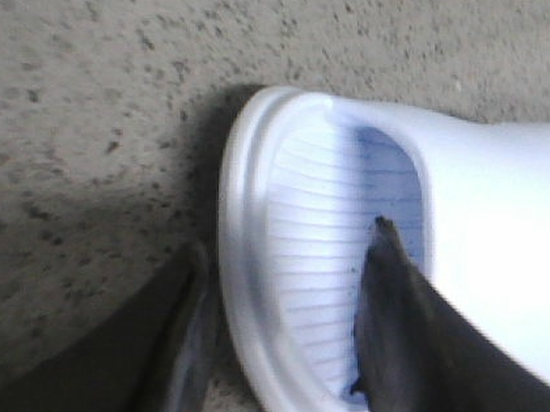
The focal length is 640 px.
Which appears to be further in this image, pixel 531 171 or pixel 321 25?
pixel 321 25

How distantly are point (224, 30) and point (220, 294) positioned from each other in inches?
2.86

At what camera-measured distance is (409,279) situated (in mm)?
109

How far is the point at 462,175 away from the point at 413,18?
0.305ft

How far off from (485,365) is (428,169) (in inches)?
3.30

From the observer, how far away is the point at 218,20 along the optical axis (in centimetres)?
17.6

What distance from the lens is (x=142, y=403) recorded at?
7.4 cm

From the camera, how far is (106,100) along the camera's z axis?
0.152 meters

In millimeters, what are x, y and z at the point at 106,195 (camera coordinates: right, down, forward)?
(-39, -3, 150)

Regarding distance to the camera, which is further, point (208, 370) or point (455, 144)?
point (455, 144)

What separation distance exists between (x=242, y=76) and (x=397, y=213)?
5.7 centimetres

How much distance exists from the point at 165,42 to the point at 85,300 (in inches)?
2.63

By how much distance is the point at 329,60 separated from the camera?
0.202 metres

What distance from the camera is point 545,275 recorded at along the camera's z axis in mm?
176

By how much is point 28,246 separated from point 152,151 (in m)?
0.037

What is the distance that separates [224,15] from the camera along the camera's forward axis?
177 mm

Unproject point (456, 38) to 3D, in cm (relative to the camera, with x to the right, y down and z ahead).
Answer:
(7.3, -6.7, 25.2)

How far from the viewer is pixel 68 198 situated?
144 mm

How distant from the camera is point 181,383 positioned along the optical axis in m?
0.093

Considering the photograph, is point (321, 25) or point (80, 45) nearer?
point (80, 45)

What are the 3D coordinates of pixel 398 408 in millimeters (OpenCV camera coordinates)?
(19, 31, 101)

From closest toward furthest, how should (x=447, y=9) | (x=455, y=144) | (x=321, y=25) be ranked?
(x=455, y=144), (x=321, y=25), (x=447, y=9)

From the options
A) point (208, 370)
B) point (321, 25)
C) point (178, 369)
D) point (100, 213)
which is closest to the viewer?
point (178, 369)
